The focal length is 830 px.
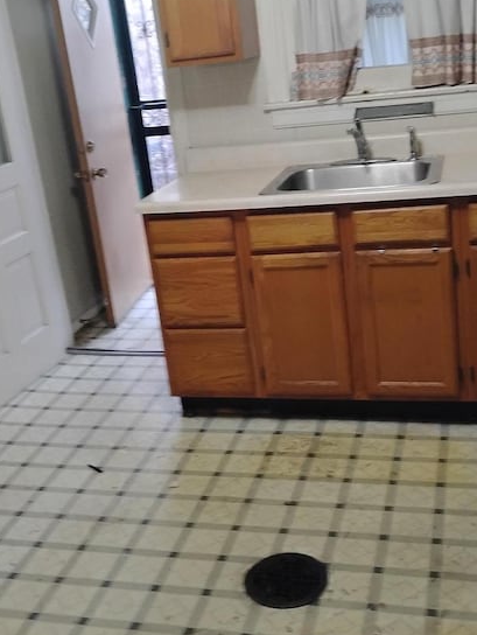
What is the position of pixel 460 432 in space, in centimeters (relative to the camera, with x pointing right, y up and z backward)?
(76, -39, -286)

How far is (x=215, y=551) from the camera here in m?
2.41

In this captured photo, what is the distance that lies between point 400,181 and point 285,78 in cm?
64

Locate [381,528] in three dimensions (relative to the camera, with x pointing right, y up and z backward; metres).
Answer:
(0.42, -0.61, -2.42)

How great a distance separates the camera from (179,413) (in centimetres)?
325

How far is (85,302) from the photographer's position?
174 inches

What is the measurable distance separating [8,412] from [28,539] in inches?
38.0

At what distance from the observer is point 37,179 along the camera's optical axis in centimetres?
376

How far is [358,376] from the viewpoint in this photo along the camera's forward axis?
293cm

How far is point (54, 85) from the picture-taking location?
4.14m

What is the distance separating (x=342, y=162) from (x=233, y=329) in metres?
0.81

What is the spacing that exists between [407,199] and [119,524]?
53.9 inches

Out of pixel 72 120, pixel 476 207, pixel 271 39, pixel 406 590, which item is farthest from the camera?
pixel 72 120

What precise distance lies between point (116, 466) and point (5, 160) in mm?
1499

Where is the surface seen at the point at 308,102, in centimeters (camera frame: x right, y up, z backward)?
(28, 86, -326)

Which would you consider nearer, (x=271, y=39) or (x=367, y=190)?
(x=367, y=190)

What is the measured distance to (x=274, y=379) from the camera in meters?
3.02

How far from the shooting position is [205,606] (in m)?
2.20

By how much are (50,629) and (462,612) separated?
1053mm

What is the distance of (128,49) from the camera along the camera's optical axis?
492 centimetres

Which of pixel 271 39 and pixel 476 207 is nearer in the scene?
pixel 476 207

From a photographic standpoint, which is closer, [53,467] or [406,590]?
[406,590]

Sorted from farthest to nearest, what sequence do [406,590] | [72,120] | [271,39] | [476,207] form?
[72,120] → [271,39] → [476,207] → [406,590]
